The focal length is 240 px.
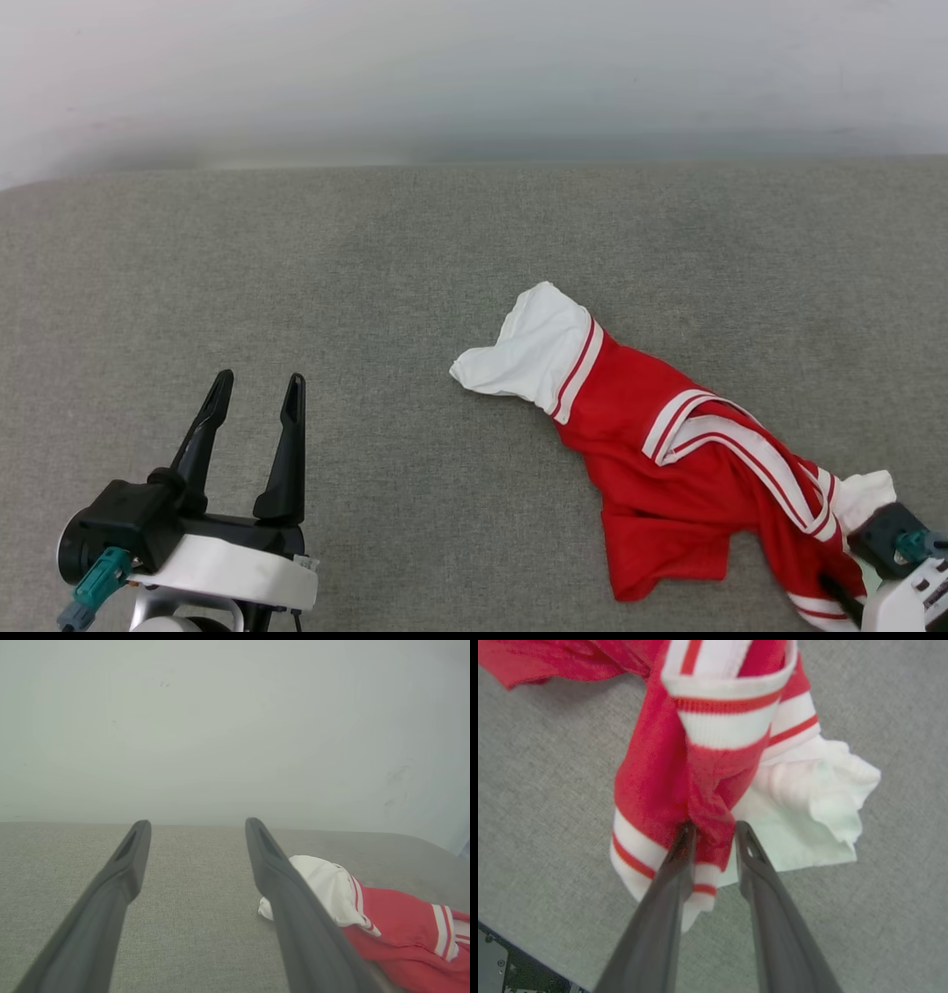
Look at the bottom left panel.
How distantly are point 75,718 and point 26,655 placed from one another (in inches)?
5.69

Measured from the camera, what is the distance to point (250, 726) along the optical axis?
1.975ft

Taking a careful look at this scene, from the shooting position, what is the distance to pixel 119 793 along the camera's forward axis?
58.8 centimetres

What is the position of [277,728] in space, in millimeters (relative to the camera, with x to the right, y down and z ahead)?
(108, -226, 623)

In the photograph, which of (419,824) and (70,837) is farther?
(419,824)

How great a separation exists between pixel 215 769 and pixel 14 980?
539 mm

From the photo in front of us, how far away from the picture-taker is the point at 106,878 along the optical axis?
0.233 ft

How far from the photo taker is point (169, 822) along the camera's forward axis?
66.1cm

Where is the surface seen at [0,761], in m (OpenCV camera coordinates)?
(-0.537, -0.127, 0.479)

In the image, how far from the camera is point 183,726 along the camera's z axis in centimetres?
55.7

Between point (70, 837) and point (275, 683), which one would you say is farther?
point (275, 683)

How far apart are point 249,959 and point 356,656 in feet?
2.300

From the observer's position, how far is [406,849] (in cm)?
55.3

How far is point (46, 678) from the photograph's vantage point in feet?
1.439

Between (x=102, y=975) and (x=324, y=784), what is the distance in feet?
2.488

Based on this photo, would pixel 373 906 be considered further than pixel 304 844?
No

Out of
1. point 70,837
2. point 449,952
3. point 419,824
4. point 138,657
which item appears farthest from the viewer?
point 419,824

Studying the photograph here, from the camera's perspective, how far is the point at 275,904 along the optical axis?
7.7 cm

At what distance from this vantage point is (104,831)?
405 mm

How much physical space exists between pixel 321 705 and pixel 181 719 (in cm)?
35.9

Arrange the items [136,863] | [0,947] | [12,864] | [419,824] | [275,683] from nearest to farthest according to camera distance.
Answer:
[136,863] < [0,947] < [12,864] < [275,683] < [419,824]

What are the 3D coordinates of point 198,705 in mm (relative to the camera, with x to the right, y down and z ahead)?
(-85, -259, 547)

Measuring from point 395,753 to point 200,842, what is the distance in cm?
68.8
